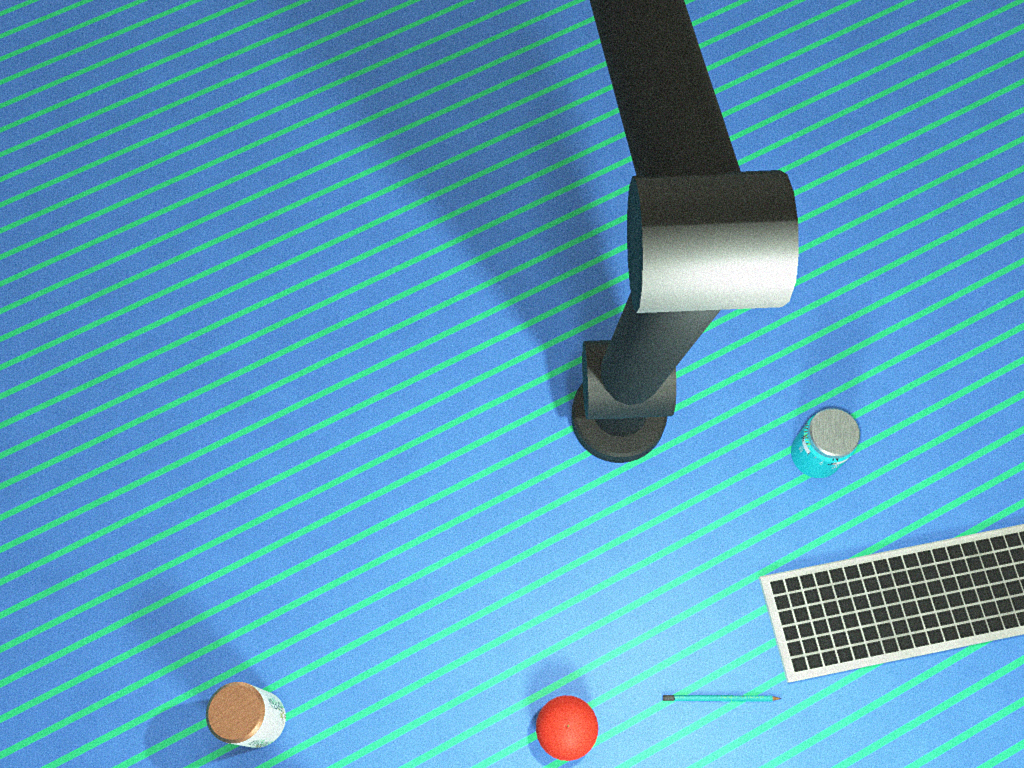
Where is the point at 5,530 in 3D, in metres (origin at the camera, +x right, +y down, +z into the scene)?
(-0.650, 0.188, 1.435)

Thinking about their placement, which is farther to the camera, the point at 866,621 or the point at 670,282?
the point at 866,621

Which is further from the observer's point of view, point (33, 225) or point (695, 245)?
point (33, 225)

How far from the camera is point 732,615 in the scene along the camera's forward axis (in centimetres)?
138.7

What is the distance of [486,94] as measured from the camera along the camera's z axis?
5.429 feet

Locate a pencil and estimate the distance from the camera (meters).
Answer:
(719,698), 1.347 meters

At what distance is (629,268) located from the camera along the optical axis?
32.05 inches

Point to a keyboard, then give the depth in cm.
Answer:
(897, 603), 137.6 cm

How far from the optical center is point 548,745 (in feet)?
4.216

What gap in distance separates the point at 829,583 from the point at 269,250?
872 mm

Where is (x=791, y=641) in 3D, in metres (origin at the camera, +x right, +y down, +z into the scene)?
(0.340, 0.314, 1.362)

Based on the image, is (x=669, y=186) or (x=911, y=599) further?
(x=911, y=599)

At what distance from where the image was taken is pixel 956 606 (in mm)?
1374

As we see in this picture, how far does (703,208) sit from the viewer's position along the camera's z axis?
0.735m

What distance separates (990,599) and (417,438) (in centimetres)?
74.5

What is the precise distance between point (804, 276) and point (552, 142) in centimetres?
40.8

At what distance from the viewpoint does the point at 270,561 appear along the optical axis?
141.7 cm

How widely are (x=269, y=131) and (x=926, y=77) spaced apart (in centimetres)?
97.3

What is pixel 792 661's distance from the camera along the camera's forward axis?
135.1 centimetres
